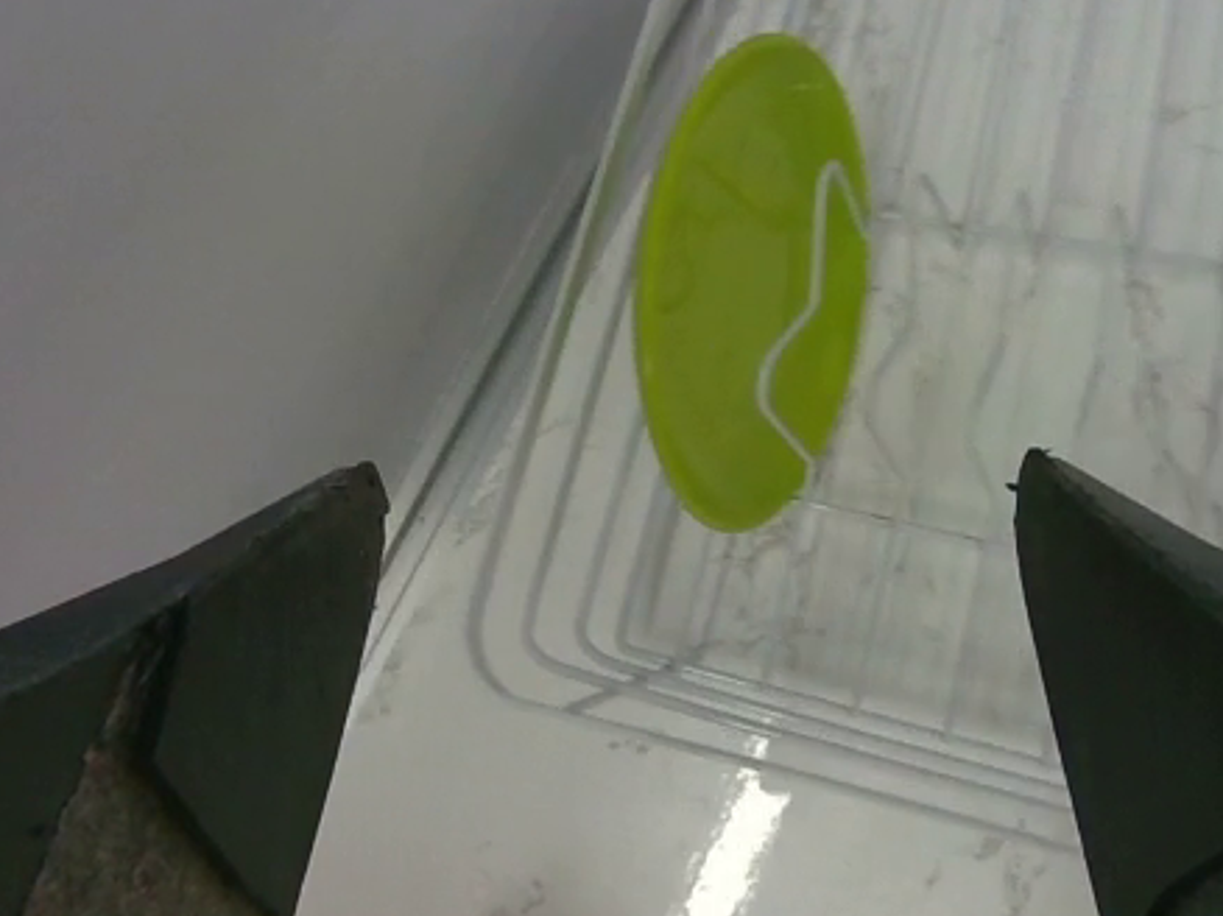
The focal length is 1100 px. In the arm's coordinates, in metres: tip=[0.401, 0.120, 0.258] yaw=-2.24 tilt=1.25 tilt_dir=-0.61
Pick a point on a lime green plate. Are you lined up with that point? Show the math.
Lime green plate: at (749, 280)
Spot straight below the gripper: (830, 660)
Offset right in the image ≈ -0.011 m
Offset up in the image ≈ 0.097 m
Image right, in the arm's axes = (cos(yaw), sin(yaw)) = (cos(-2.24), sin(-2.24)) = (-0.620, -0.784)
Image up, in the arm's axes = (-sin(yaw), cos(yaw)) = (0.784, -0.620)
Move = offset right × image right + offset up × image up = -0.011 × (-0.620, -0.784) + 0.097 × (0.784, -0.620) = (0.083, -0.052) m
New position = tip + move = (0.401, 0.120) + (0.083, -0.052) = (0.484, 0.068) m
Distance to move = √(0.083² + (-0.052)²) = 0.098 m
Lined up (within 0.02 m)? 0.098 ≥ 0.02, so no
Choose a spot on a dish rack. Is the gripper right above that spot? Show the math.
Dish rack: at (1168, 99)
Spot straight below the gripper: (830, 660)
Offset right in the image ≈ 0.139 m
Offset up in the image ≈ 0.202 m
Image right, in the arm's axes = (cos(yaw), sin(yaw)) = (cos(-2.24), sin(-2.24)) = (-0.620, -0.784)
Image up, in the arm's axes = (-sin(yaw), cos(yaw)) = (0.784, -0.620)
Move = offset right × image right + offset up × image up = 0.139 × (-0.620, -0.784) + 0.202 × (0.784, -0.620) = (0.072, -0.234) m
New position = tip + move = (0.401, 0.120) + (0.072, -0.234) = (0.473, -0.114) m
Distance to move = √(0.072² + (-0.234)²) = 0.245 m
Lined up (within 0.02 m)? 0.245 ≥ 0.02, so no
